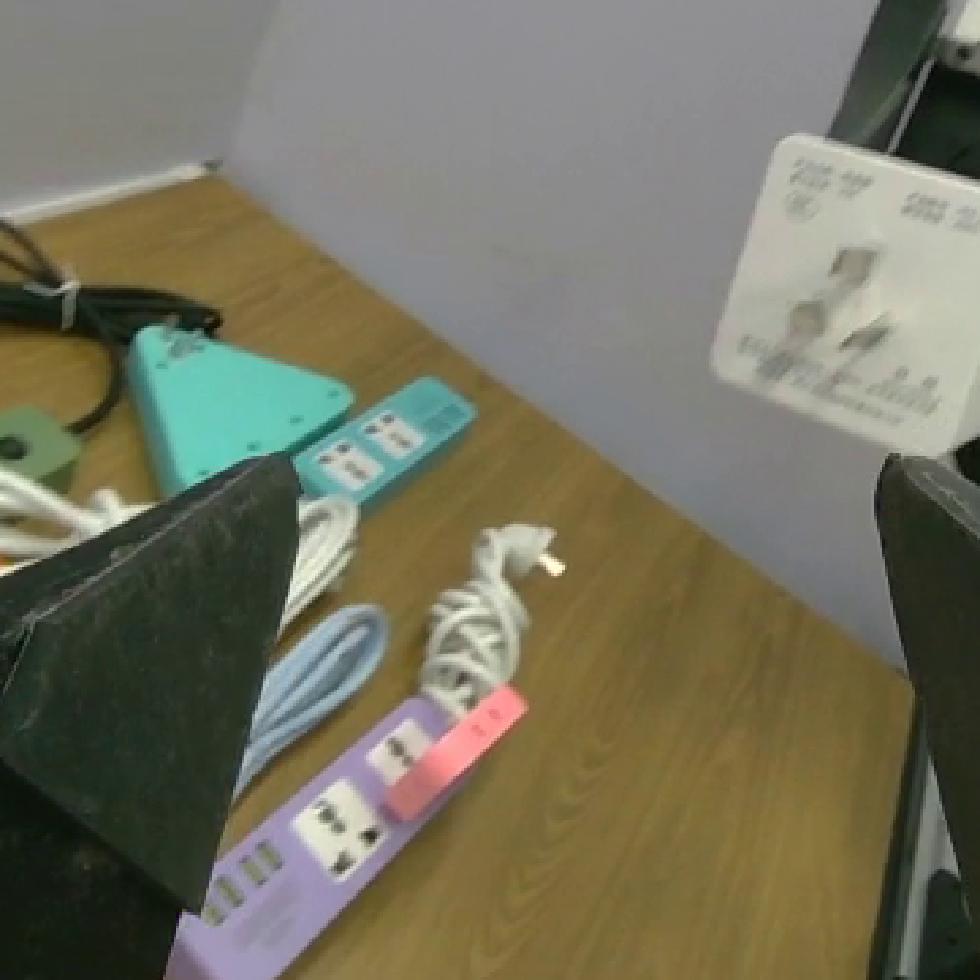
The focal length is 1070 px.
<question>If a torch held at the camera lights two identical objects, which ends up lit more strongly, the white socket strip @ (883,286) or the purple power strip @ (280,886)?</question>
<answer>the white socket strip</answer>
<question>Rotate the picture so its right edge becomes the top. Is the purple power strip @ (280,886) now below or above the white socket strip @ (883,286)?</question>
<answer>below</answer>
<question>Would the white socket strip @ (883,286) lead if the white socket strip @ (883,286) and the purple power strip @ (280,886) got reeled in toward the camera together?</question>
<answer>yes</answer>
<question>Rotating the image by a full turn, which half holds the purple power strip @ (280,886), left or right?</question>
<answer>left</answer>
